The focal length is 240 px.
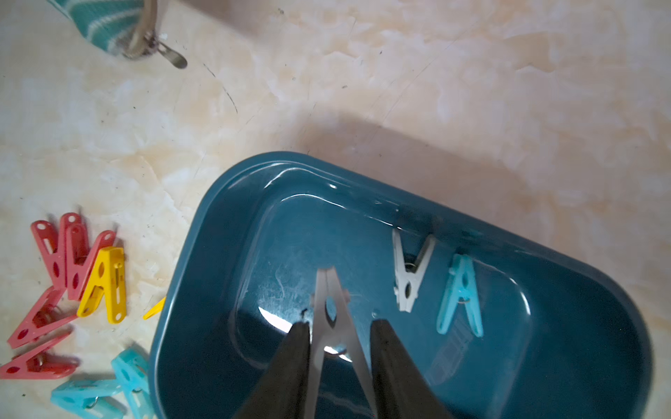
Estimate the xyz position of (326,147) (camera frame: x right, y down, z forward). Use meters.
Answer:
(-0.007, -0.046, 0.193)

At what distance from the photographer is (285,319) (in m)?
0.18

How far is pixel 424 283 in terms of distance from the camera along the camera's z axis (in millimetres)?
182

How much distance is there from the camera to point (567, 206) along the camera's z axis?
186mm

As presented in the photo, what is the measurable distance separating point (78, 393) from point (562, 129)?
0.44m

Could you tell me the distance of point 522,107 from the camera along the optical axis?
0.19 metres

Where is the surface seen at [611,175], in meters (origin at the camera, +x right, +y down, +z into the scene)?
(0.219, -0.023, 0.185)

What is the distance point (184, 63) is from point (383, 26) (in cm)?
17.1

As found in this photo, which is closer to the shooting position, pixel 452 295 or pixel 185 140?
pixel 452 295

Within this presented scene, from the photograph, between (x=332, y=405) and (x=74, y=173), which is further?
(x=74, y=173)

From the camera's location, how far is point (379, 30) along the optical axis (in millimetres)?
194

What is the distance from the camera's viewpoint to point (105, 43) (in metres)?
0.10

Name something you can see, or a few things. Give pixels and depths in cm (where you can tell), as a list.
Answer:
- grey clothespin (330,301)
- whitish clothespin (408,275): 17.3 cm

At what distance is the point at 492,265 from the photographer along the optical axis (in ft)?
0.59

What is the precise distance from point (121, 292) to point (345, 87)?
0.24m

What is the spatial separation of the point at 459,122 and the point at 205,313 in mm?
227

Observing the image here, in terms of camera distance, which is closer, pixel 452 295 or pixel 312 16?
pixel 452 295

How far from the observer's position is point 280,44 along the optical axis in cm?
19.7
